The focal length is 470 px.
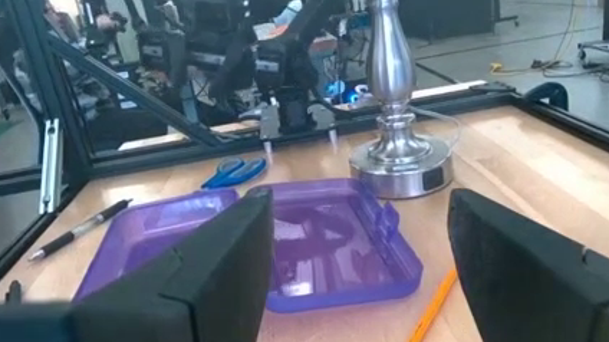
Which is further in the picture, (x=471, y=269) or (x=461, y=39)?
(x=461, y=39)

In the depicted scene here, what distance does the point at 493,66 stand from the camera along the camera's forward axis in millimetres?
3730

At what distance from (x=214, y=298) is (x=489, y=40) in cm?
487.9

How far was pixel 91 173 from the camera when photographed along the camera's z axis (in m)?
0.763

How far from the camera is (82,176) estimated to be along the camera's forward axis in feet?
2.484

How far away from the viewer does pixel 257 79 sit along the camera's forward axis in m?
0.595

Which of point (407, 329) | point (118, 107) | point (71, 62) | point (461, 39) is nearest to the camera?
point (407, 329)

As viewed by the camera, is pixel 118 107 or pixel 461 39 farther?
pixel 461 39

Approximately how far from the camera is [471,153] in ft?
2.011

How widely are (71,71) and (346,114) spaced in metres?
0.449

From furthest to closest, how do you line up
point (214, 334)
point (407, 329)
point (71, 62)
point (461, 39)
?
point (461, 39), point (71, 62), point (407, 329), point (214, 334)

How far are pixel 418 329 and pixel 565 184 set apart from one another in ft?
0.882

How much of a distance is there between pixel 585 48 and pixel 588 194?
12.970ft

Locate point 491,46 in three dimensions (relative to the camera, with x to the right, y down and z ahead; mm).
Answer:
(1772, -1175, 4257)

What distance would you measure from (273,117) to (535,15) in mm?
4571

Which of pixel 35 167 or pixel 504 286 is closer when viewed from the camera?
pixel 504 286

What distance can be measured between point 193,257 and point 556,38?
193.39 inches

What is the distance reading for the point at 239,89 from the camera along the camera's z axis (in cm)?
58.5

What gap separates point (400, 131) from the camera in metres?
0.551

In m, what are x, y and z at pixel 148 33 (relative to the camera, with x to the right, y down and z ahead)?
(-0.199, -0.176, 0.590)

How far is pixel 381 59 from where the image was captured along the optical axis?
1.700ft

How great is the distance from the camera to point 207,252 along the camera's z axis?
0.244 feet

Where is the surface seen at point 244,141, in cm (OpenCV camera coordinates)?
(-9.7, -4.9, 76.7)
